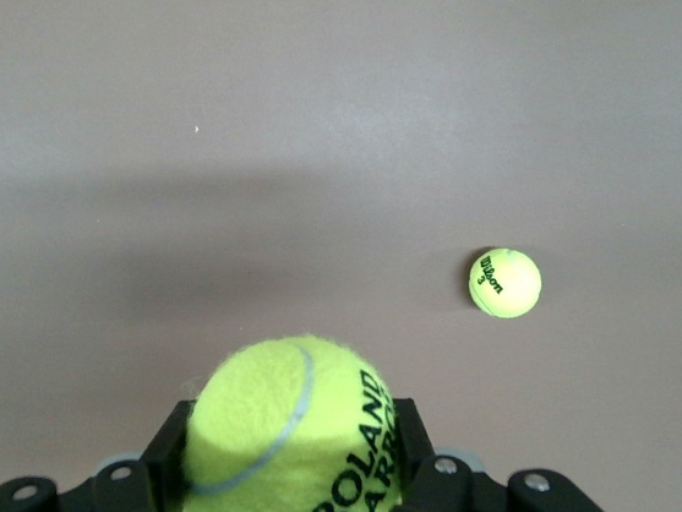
**Question:** Camera-wise, pixel <205, 85> or pixel <412, 493>, which is closer?
**Answer:** Pixel <412, 493>

**Question:** Camera-wise, the fuzzy yellow-green tennis ball located at <287, 440> or pixel <366, 261>, which is closer?
**Answer:** The fuzzy yellow-green tennis ball located at <287, 440>

**Question:** Camera-wise, pixel <392, 37> or pixel <522, 510>, which is closer?
**Answer:** Pixel <522, 510>

**Question:** What distance separates pixel <663, 178> from the camera?
**Answer:** 495 millimeters

**Question:** What distance separates pixel <143, 434> from the camera?
**Answer:** 517 millimeters

